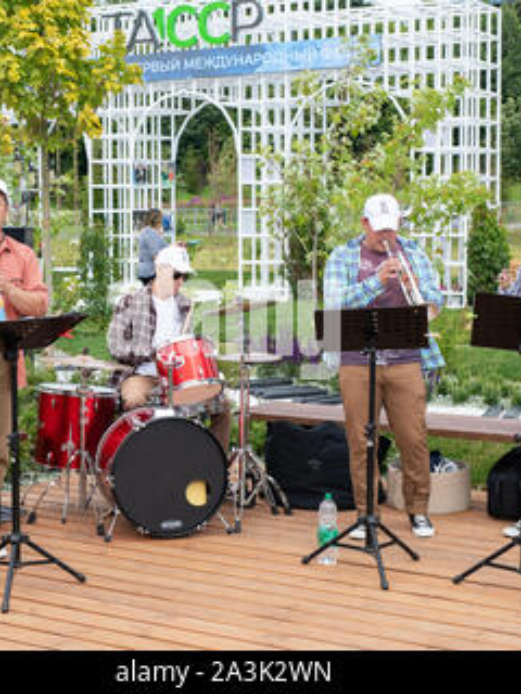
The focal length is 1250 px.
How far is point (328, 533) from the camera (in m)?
6.00
